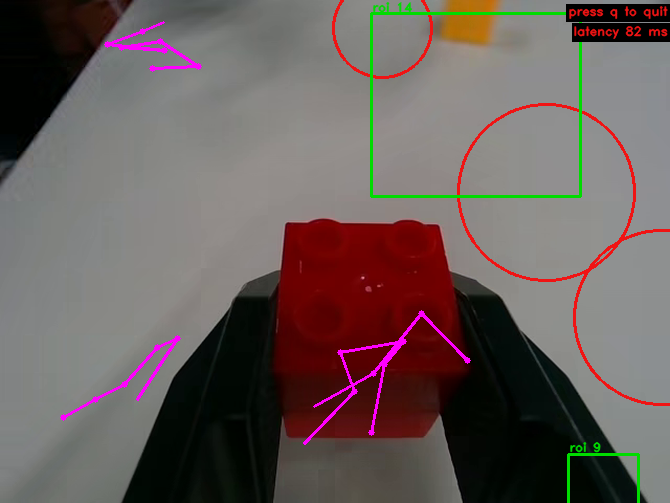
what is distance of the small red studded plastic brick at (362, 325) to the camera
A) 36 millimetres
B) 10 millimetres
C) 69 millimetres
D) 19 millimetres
C
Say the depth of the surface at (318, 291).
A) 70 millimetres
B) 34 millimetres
A
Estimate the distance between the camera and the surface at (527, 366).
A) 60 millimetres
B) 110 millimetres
A
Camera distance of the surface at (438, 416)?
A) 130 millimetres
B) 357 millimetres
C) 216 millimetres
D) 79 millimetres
D
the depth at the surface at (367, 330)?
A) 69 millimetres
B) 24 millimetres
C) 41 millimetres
A
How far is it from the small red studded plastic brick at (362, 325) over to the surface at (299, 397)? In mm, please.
17 millimetres
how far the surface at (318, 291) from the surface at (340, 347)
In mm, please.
10 millimetres
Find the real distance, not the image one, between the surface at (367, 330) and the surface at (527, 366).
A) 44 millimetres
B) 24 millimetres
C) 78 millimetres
B
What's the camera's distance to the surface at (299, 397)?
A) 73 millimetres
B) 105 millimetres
A
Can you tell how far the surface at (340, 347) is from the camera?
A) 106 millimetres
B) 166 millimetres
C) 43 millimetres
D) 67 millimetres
D
